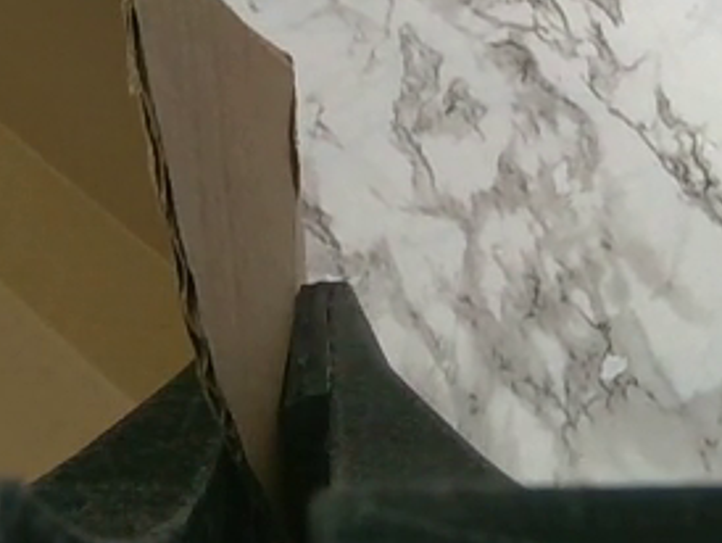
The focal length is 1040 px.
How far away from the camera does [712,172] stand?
1.439ft

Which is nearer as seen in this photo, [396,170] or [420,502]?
[420,502]

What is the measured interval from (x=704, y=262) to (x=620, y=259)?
3.3cm

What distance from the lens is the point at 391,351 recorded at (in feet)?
1.39

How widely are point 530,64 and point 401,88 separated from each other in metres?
0.06

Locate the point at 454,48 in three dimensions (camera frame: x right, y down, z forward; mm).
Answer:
(44, -105, 484)

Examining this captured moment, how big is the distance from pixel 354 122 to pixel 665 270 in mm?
151

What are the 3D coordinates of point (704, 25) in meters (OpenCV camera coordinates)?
(0.159, -0.114, 0.472)

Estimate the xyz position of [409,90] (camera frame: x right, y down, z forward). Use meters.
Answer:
(0.023, -0.084, 0.477)

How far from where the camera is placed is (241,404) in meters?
0.10

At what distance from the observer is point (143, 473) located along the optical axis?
0.08m

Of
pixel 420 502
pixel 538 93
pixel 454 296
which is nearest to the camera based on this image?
pixel 420 502

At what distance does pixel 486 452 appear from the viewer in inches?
15.76

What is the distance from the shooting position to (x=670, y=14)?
47.8 centimetres

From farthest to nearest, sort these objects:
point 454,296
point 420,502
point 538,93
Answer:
point 538,93 → point 454,296 → point 420,502

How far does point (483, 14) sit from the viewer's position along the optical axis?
0.49m

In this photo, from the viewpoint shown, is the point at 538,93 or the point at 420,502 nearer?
the point at 420,502

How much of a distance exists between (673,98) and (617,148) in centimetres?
3.6

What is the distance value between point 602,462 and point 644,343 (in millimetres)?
50

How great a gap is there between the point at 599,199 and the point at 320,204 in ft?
0.39

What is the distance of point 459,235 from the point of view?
1.445 ft

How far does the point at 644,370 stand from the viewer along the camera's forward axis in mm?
405
